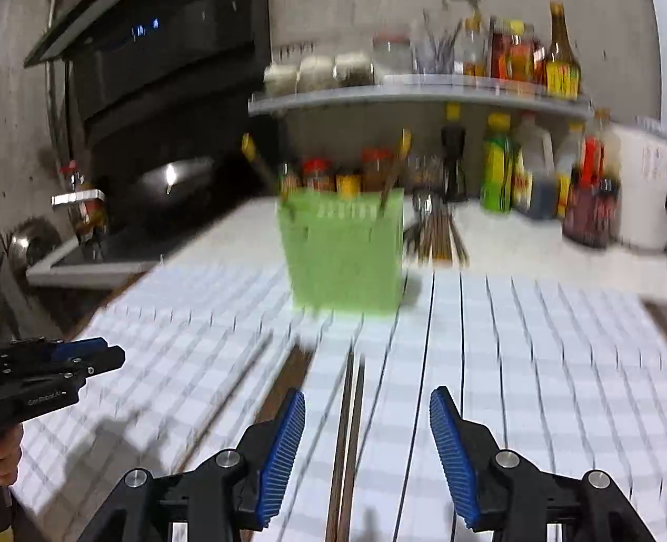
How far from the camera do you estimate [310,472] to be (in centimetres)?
21.9

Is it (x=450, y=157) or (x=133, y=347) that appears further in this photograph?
(x=450, y=157)

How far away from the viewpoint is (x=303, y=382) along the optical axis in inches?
12.18

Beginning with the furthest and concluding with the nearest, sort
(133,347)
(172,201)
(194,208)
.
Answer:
(194,208) > (172,201) > (133,347)

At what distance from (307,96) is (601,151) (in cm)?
63.2

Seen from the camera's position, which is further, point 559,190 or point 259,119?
point 259,119

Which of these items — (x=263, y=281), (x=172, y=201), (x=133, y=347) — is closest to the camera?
(x=133, y=347)

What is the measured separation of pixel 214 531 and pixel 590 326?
451 mm

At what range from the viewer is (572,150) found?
56.6 centimetres

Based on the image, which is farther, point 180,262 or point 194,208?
point 194,208

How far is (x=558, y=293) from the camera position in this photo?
0.40m

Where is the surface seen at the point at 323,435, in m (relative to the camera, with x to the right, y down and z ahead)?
(-0.011, 0.139, 0.250)

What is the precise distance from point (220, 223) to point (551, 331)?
799mm

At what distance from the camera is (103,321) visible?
0.46 metres

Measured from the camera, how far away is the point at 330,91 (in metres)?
0.69

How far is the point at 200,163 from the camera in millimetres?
952

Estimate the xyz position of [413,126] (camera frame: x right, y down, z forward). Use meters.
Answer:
(0.193, -0.376, 0.755)

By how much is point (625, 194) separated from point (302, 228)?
0.67m

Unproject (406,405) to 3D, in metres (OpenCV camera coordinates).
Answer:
(0.065, 0.120, 0.269)

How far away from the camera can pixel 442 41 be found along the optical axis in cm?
55.9

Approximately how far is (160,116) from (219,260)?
68.7 cm

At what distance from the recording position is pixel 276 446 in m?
0.08

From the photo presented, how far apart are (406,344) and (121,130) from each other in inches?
49.29
